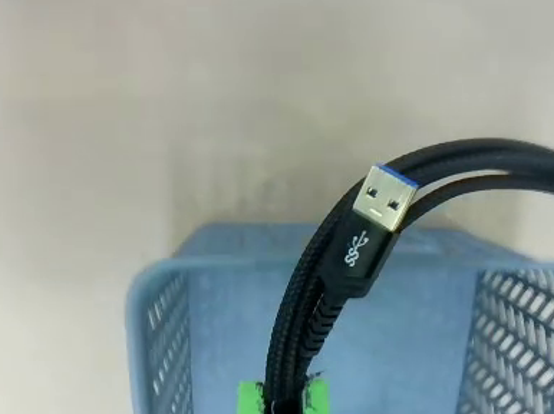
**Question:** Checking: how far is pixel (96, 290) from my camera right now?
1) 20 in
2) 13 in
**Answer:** 2

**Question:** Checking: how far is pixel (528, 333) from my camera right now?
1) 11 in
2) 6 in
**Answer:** 1

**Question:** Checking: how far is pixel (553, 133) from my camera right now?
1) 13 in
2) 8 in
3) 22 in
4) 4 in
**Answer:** 1

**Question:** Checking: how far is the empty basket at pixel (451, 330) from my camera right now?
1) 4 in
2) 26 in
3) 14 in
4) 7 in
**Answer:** 3

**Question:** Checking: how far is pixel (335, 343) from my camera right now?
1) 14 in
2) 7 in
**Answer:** 1

